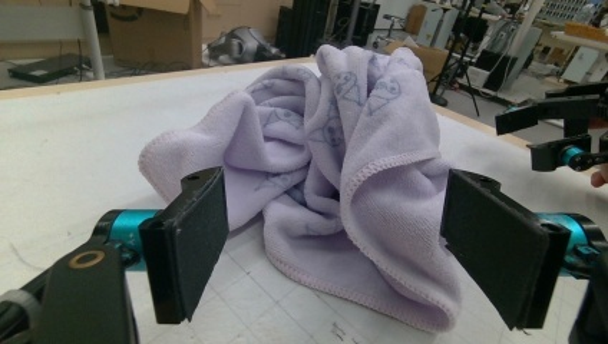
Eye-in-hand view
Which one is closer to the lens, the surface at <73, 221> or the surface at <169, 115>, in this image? The surface at <73, 221>
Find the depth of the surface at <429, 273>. Approx. 15.4cm
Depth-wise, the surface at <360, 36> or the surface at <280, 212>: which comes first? The surface at <280, 212>
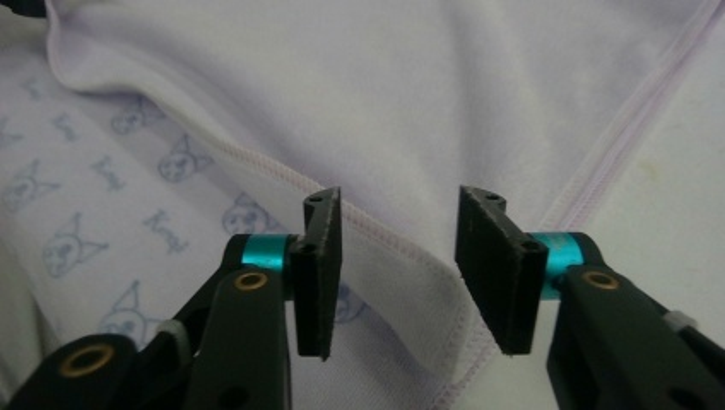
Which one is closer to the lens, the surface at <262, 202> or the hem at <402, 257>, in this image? The hem at <402, 257>
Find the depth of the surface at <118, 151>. Approx. 19.1cm
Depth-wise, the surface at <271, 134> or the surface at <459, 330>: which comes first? The surface at <459, 330>
